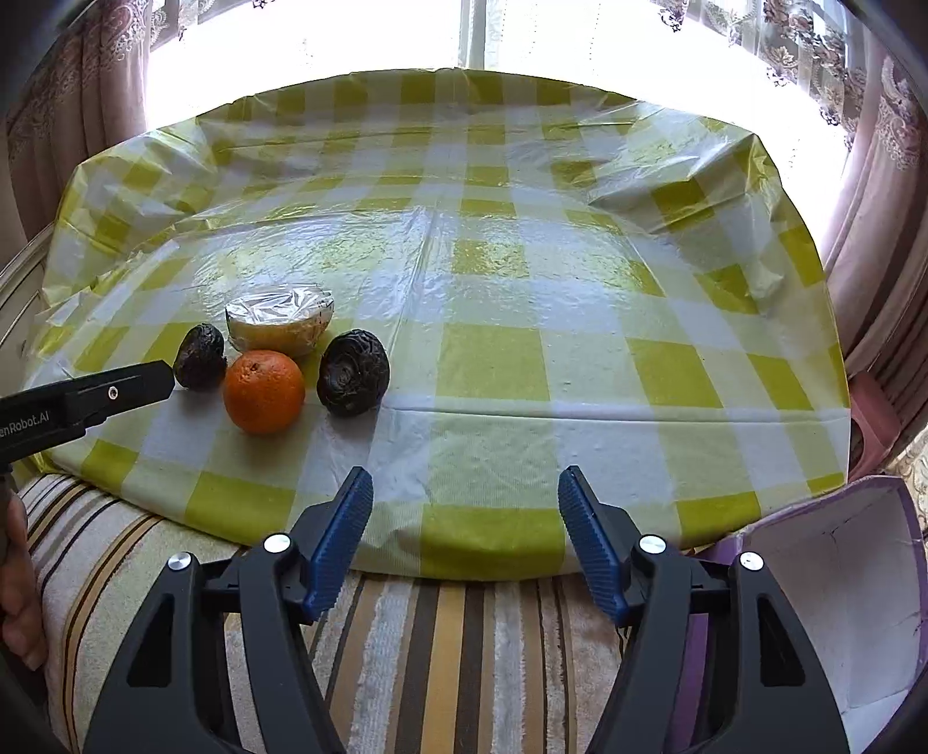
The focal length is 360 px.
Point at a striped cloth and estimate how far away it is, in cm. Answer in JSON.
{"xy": [420, 666], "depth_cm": 9.3}
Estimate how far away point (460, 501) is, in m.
0.139
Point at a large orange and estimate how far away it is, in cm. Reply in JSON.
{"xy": [262, 391], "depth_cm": 13.8}
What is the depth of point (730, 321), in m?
0.238
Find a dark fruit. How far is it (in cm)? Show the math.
Pixel: (352, 383)
Endpoints: (347, 416), (361, 329)
Span in pixels = √((361 − 347)² + (416 − 329)²) = 88 px
Actual span ≈ 4.0 cm
Distance = focal length × actual span ÷ span in pixels = 360 × 4.0 ÷ 88 = 16.4 cm
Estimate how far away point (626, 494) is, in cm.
14.1
